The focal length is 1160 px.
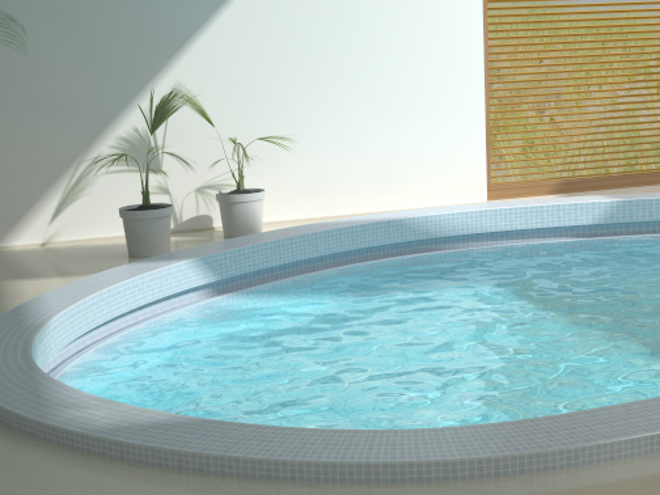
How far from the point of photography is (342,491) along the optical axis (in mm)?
4056

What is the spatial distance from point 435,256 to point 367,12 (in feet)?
7.37

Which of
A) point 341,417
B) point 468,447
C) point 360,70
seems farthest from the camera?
point 360,70

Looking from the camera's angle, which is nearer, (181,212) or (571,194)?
(181,212)

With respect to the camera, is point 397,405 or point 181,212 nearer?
point 397,405

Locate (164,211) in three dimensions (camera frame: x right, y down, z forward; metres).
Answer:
(-1.25, -0.27, 8.82)

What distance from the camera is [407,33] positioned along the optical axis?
407 inches

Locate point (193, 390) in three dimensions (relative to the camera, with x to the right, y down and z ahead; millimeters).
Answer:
(-733, 769, 6238)

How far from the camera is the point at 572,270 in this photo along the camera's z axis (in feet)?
29.2

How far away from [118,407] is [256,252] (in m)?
3.96

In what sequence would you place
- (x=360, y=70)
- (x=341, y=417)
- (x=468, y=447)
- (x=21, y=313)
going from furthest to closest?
(x=360, y=70) → (x=21, y=313) → (x=341, y=417) → (x=468, y=447)

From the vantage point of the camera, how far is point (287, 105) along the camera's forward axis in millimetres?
10107

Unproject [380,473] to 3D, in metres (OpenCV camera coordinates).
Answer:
(0.18, 0.80, 4.11)

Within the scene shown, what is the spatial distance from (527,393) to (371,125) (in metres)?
4.87

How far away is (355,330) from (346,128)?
3.33 m

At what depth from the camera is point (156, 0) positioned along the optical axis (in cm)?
964

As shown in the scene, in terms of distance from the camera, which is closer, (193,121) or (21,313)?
(21,313)

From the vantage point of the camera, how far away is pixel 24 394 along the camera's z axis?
5.14 metres

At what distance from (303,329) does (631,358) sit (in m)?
2.12

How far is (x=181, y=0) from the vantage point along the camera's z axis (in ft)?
31.8

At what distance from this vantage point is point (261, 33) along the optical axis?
9942 millimetres

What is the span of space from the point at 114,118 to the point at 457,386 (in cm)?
472

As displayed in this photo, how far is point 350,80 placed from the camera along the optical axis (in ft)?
33.6
